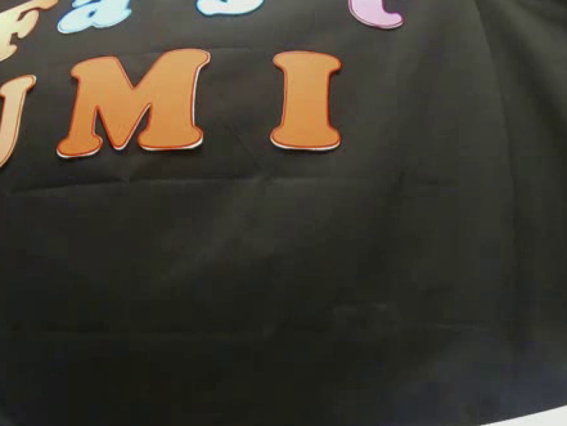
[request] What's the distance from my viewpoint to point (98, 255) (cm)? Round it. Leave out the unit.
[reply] 106
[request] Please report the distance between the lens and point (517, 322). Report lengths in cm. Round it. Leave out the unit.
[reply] 99
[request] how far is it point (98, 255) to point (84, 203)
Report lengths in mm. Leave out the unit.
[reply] 172
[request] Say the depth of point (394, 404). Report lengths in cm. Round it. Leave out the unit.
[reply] 102
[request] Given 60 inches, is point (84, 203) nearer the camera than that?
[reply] Yep.
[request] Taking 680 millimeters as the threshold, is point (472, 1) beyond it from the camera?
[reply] Yep.
